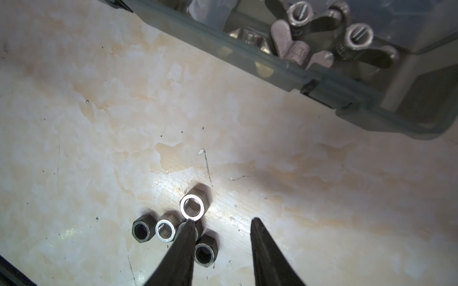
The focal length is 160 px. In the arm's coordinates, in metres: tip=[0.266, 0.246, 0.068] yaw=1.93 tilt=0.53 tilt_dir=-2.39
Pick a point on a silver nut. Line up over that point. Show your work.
Silver nut: pixel (205, 252)
Going straight down, the gripper lands at: (234, 195)
Gap right in the picture ≈ -0.026 m
Gap up in the picture ≈ -0.050 m
Picture right, in the arm's axes = (cos(yaw), sin(yaw)) = (cos(1.93), sin(1.93)) = (-0.352, 0.936)
Picture up, in the arm's axes = (-sin(yaw), cos(yaw)) = (-0.936, -0.352)
Move = gap right × picture right + gap up × picture up = -0.026 × (-0.352, 0.936) + (-0.050) × (-0.936, -0.352) = (0.056, -0.007) m
Target = tip + move = (0.266, 0.246) + (0.056, -0.007) = (0.322, 0.239) m
Length of the move = √(0.056² + (-0.007)²) = 0.056 m
Already lined up (within 0.02 m)? 0.056 ≥ 0.02, so no
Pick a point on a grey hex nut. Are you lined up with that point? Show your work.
Grey hex nut: pixel (143, 225)
Going straight down, the gripper lands at: (234, 195)
Gap right in the picture ≈ -0.088 m
Gap up in the picture ≈ -0.031 m
Picture right, in the arm's axes = (cos(yaw), sin(yaw)) = (cos(1.93), sin(1.93)) = (-0.352, 0.936)
Picture up, in the arm's axes = (-sin(yaw), cos(yaw)) = (-0.936, -0.352)
Move = gap right × picture right + gap up × picture up = -0.088 × (-0.352, 0.936) + (-0.031) × (-0.936, -0.352) = (0.060, -0.071) m
Target = tip + move = (0.266, 0.246) + (0.060, -0.071) = (0.326, 0.175) m
Length of the move = √(0.060² + (-0.071)²) = 0.093 m
Lined up (within 0.02 m)? 0.093 ≥ 0.02, so no
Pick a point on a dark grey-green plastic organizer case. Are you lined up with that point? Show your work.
Dark grey-green plastic organizer case: pixel (404, 100)
Going straight down, the gripper lands at: (234, 195)
Gap right in the picture ≈ 0.119 m
Gap up in the picture ≈ 0.073 m
Picture right, in the arm's axes = (cos(yaw), sin(yaw)) = (cos(1.93), sin(1.93)) = (-0.352, 0.936)
Picture up, in the arm's axes = (-sin(yaw), cos(yaw)) = (-0.936, -0.352)
Move = gap right × picture right + gap up × picture up = 0.119 × (-0.352, 0.936) + 0.073 × (-0.936, -0.352) = (-0.110, 0.086) m
Target = tip + move = (0.266, 0.246) + (-0.110, 0.086) = (0.156, 0.332) m
Length of the move = √((-0.110)² + 0.086²) = 0.140 m
Lined up (within 0.02 m)? 0.140 ≥ 0.02, so no
